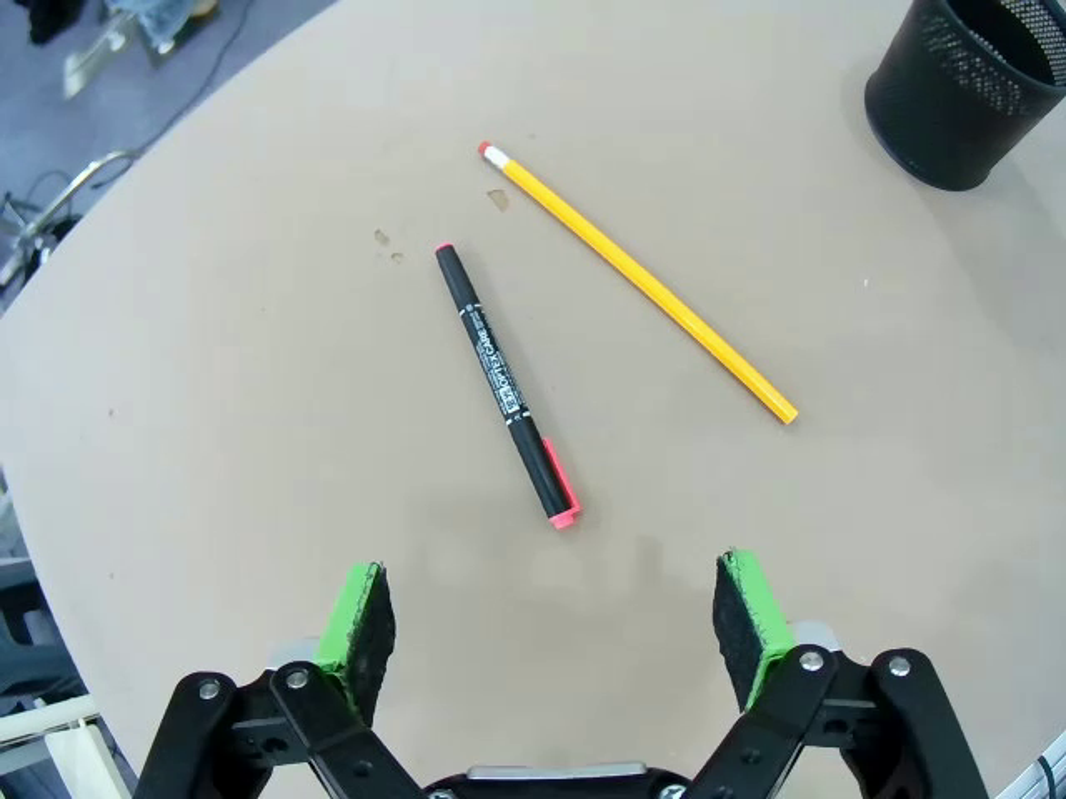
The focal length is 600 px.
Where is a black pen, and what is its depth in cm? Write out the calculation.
Position in the image: (503, 383)
Edges: (438, 251), (569, 525)
Size in the image = √((569 − 438)² + (525 − 251)²) = 304 px
Physical size ≈ 13.2 cm
Depth = focal length × physical size / size in the image = 600 × 13.2 / 304 = 26.1 cm
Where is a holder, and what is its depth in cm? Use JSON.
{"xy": [966, 92], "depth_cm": 16.9}
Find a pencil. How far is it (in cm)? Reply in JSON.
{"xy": [642, 283], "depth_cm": 24.9}
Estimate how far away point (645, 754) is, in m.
0.230
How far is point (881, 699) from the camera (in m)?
0.083
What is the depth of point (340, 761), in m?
0.077
